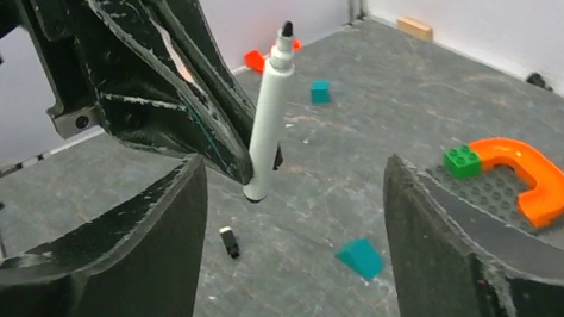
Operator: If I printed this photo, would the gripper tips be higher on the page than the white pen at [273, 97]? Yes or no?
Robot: No.
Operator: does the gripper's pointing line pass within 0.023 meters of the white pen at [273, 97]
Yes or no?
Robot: yes
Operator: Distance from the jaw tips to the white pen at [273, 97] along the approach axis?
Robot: 2.0 centimeters along the approach axis.
